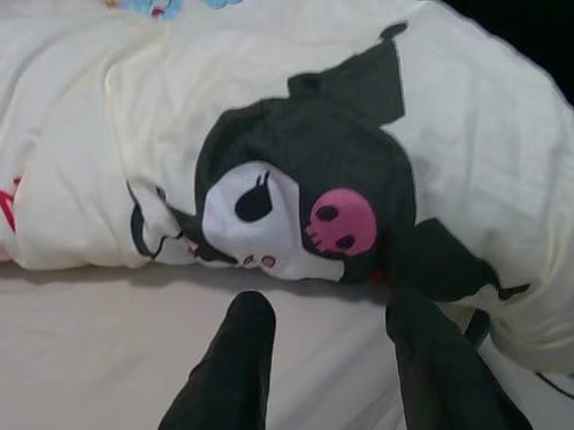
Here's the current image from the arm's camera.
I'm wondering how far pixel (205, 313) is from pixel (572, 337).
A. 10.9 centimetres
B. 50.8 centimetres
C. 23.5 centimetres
C
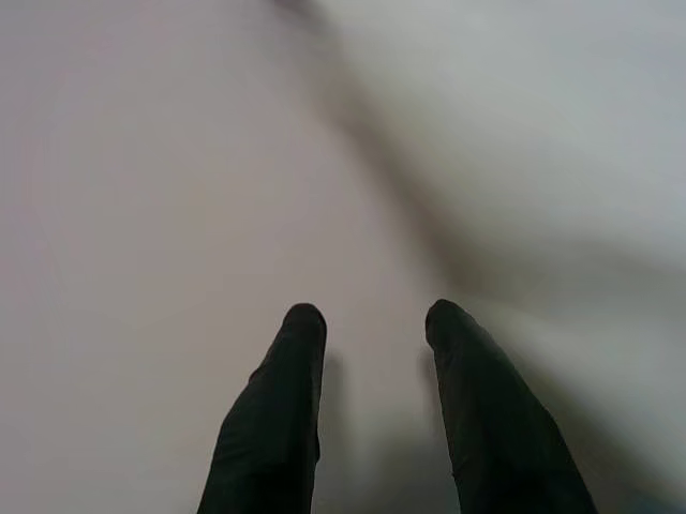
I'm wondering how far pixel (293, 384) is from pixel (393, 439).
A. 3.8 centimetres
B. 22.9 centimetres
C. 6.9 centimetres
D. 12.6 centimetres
C
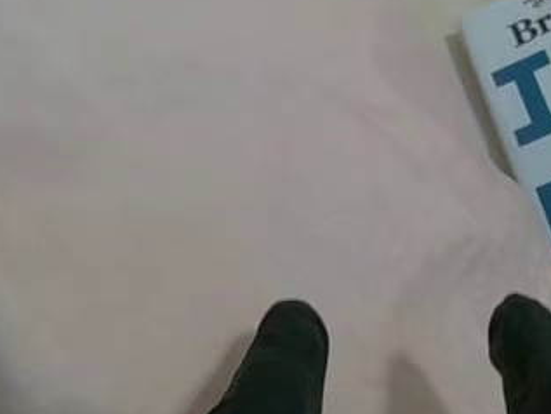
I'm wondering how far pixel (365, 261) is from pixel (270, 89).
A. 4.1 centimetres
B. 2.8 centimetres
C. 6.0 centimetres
A
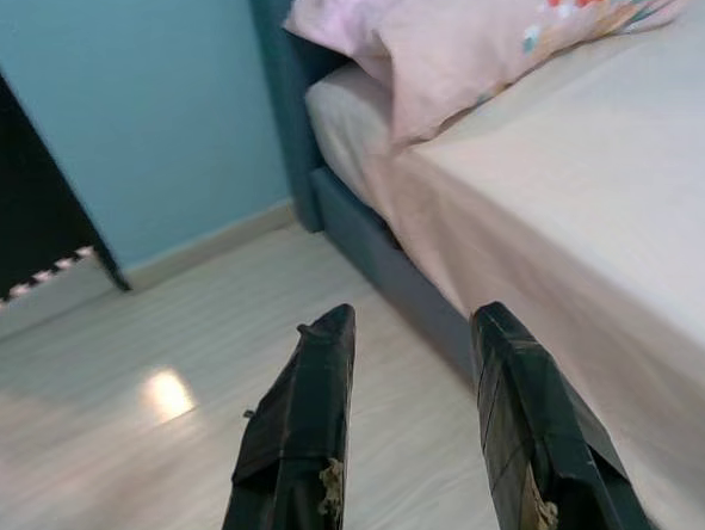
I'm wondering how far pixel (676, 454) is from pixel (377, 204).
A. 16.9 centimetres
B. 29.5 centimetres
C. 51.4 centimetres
C
